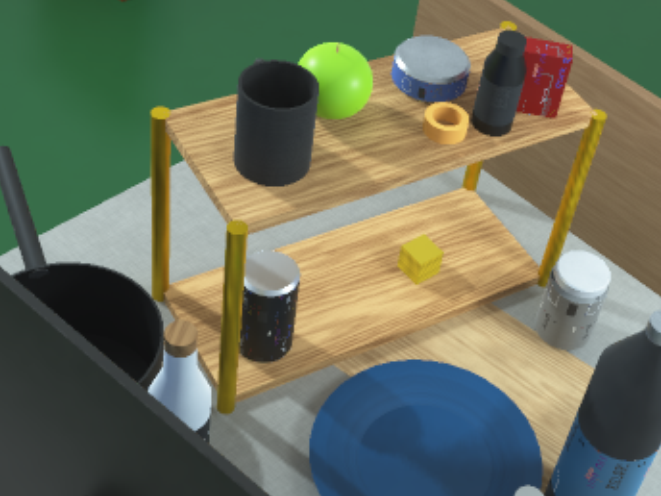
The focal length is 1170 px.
Checking: how far is the bottle at (617, 431) from the spot at pixel (473, 256)?
0.44 m
Can you see whether the bottle at (617, 431) or the jar at (573, 300) is farther from the camera?
The jar
How far does the camera sit from the mug at (275, 133)?
1.10 m
is the spot at pixel (473, 256) further away than 3 m from cam
Answer yes or no.
No
Say the depth of the spot at pixel (458, 345).
1.41 m
Let me check the distance from the jar at (573, 300) to the spot at pixel (579, 383).
0.11 m
Report the depth value at the spot at pixel (166, 210).
1.31 m
Looking at this photo, what's the depth of the spot at pixel (8, 202)?
1.32 m
